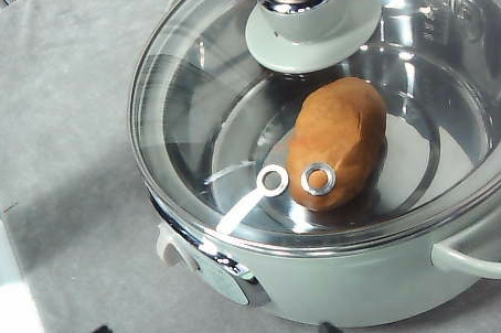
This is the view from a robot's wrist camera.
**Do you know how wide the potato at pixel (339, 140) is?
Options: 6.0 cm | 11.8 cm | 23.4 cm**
6.0 cm

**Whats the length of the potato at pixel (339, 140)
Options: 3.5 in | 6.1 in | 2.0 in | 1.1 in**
3.5 in

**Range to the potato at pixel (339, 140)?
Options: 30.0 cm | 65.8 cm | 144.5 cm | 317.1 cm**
30.0 cm

